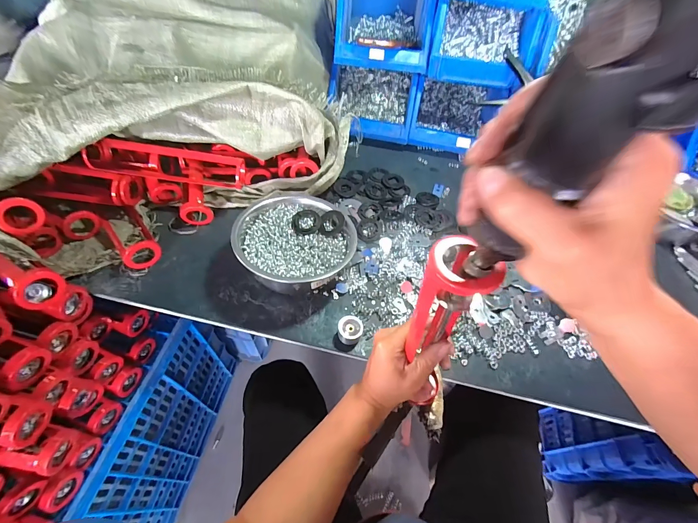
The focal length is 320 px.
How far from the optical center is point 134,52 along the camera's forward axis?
56.9cm

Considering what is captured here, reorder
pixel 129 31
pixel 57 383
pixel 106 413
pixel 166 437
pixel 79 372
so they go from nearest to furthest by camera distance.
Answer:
pixel 57 383, pixel 79 372, pixel 106 413, pixel 129 31, pixel 166 437

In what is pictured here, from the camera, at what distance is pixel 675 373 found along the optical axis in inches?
6.81

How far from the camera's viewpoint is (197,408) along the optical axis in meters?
0.811

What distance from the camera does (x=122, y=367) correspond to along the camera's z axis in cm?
57.2

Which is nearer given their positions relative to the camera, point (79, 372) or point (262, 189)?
point (79, 372)

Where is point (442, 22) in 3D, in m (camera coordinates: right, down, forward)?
(0.180, -0.460, 0.616)

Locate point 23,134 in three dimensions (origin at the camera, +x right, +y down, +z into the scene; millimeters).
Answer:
(-470, -184, 462)

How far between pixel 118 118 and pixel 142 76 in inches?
5.43

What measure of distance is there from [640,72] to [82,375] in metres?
0.695

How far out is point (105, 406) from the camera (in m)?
0.547

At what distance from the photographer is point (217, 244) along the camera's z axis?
0.571m

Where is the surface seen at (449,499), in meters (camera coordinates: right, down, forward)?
(0.161, 0.381, 0.513)

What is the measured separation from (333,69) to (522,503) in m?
0.885

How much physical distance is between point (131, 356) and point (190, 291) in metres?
0.200

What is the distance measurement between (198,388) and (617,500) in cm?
99.0

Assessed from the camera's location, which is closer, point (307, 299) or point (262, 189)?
point (307, 299)

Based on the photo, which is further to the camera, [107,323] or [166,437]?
[166,437]

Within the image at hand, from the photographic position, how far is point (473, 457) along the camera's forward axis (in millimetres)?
522

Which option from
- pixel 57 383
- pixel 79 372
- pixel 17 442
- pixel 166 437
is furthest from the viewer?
pixel 166 437

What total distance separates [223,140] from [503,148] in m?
0.509

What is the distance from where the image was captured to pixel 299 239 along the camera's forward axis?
0.528 meters

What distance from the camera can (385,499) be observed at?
2.694 ft
